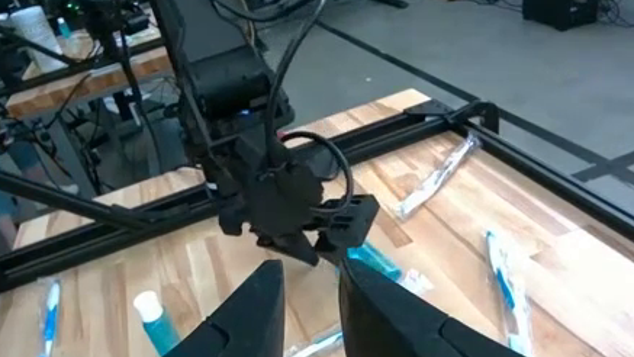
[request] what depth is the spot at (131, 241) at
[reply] The depth is 66 cm.
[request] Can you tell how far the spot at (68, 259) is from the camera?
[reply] The spot at (68, 259) sits about 64 cm away.
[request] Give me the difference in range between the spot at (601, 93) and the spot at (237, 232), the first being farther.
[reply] 200 cm, approximately.
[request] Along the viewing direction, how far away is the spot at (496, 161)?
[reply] Its depth is about 68 cm.
